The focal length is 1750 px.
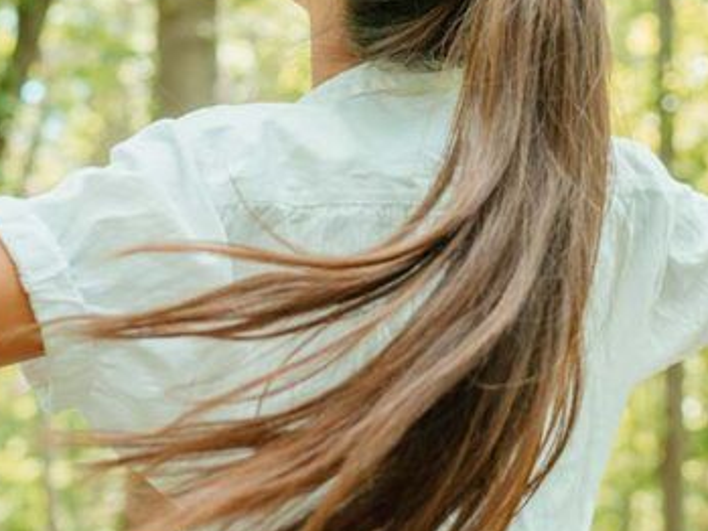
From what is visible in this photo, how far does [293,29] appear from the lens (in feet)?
34.0

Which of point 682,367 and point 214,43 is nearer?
point 214,43

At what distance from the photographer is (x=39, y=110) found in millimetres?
9351

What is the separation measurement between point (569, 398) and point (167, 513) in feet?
1.20

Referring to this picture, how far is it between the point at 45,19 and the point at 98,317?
6079mm

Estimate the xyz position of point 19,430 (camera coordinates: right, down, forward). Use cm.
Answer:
(-283, 141, 1535)

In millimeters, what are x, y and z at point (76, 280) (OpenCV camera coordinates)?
(-212, 11, 1376)

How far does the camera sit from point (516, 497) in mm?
1468

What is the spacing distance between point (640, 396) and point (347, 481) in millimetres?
12147

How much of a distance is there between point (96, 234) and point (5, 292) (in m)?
0.08

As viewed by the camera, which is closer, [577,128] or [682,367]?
[577,128]

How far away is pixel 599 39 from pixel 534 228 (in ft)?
0.73

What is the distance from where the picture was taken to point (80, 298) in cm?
137

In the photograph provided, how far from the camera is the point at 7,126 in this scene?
7251 millimetres

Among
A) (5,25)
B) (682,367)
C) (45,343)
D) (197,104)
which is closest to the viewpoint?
(45,343)

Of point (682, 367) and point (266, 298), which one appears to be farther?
point (682, 367)

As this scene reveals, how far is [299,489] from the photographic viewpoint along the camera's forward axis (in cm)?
140

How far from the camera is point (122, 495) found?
1663mm

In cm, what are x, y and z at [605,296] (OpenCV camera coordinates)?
(24, 3, 164)

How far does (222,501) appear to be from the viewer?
4.49 ft

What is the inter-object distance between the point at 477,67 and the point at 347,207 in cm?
17

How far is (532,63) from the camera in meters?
1.53

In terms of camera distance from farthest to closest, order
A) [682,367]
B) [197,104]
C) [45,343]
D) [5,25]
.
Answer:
[682,367], [5,25], [197,104], [45,343]
